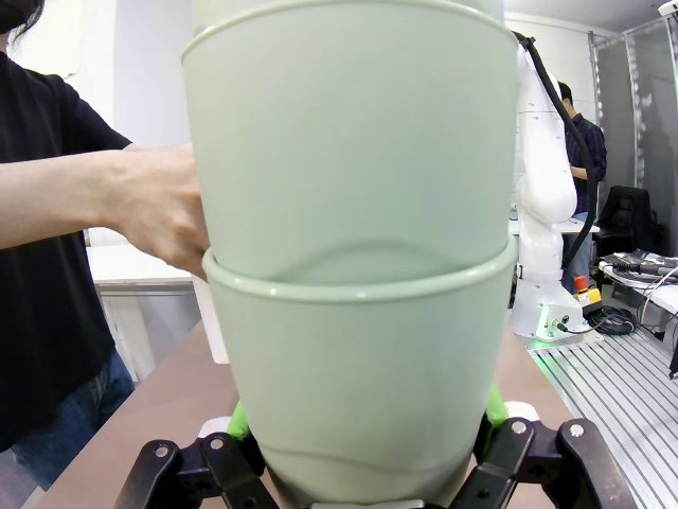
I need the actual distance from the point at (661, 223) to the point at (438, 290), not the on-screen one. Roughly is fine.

Close to 387 cm.

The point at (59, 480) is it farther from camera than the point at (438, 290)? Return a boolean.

True

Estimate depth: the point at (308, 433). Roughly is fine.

Depth: 8 cm.

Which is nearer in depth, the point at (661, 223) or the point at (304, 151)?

The point at (304, 151) is nearer the lens.

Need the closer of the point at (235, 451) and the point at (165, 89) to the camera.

The point at (235, 451) is closer to the camera.

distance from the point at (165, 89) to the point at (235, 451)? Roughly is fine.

About 261 cm, straight-line.

